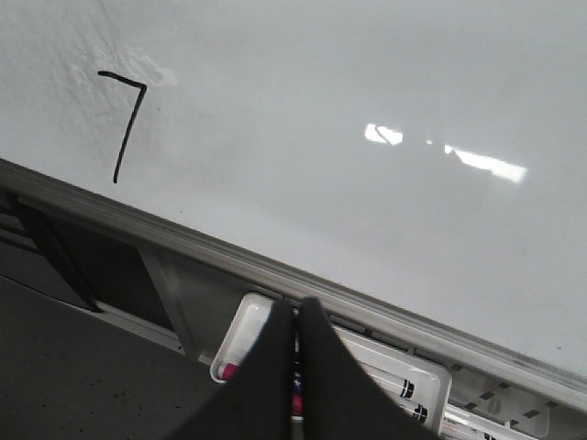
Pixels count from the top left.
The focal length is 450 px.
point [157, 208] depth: 0.299 meters
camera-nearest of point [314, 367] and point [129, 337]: Point [314, 367]
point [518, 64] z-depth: 0.227 meters
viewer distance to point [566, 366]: 0.254 meters
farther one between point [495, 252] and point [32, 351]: Point [32, 351]
